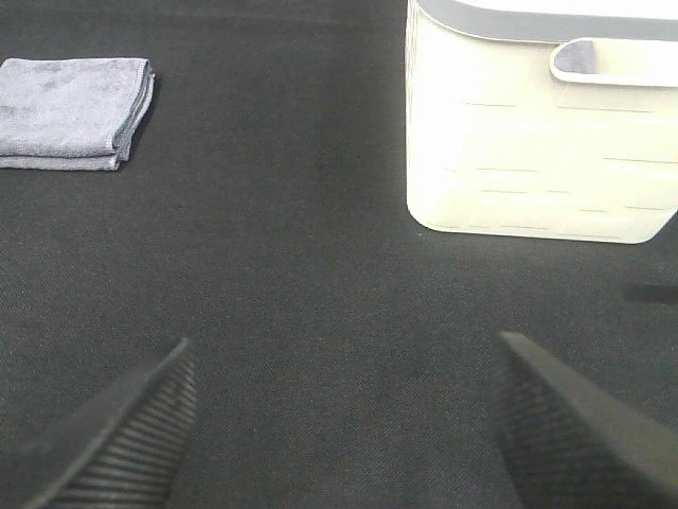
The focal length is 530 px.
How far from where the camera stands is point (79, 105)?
1.750ft

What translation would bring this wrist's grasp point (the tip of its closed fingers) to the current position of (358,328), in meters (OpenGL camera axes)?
(0.015, -0.039, -0.284)

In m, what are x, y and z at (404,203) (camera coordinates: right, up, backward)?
(0.060, 0.031, -0.486)

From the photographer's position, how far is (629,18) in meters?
0.294

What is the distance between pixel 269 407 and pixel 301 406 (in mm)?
22

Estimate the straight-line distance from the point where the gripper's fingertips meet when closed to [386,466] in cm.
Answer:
25.3

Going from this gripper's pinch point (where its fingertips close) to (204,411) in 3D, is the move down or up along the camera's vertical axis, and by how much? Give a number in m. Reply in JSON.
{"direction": "down", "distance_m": 0.088}

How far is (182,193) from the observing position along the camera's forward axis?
487 mm

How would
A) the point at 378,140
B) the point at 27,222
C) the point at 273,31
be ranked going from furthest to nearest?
the point at 273,31, the point at 378,140, the point at 27,222

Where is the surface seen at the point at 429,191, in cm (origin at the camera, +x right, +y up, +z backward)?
(7.4, 3.7, -43.3)

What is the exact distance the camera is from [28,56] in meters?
0.613

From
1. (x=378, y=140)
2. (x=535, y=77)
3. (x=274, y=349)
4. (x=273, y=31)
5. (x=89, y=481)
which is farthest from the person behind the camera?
(x=273, y=31)

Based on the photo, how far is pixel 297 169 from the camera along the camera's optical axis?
51.1cm

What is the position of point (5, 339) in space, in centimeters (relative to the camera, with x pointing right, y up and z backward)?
(-24.4, -7.6, -39.2)

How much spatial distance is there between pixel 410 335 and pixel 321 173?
186 mm

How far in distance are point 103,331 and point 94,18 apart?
45.2 centimetres

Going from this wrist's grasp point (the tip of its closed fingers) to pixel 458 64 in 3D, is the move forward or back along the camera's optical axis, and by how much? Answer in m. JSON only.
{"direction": "forward", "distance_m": 0.209}

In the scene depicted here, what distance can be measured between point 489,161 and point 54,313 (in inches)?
13.64

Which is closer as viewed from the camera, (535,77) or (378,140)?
(535,77)

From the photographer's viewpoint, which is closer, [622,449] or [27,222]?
[622,449]

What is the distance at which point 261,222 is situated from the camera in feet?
1.535

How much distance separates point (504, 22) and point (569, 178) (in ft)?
0.490

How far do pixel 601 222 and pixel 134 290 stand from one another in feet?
1.252

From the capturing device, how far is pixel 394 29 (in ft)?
2.196

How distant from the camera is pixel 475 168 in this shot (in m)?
0.397

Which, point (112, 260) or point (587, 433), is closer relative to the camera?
point (587, 433)

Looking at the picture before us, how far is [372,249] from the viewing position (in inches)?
17.79
